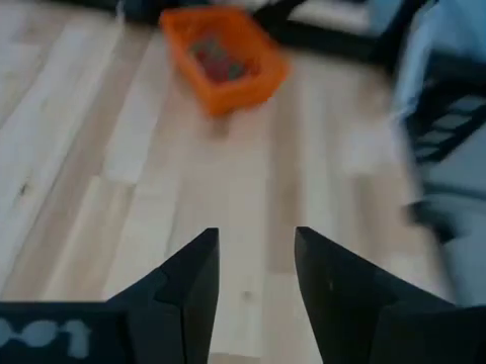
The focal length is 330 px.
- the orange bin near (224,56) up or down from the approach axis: up
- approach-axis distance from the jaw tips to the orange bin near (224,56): 37 cm
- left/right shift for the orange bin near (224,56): left: 2 cm
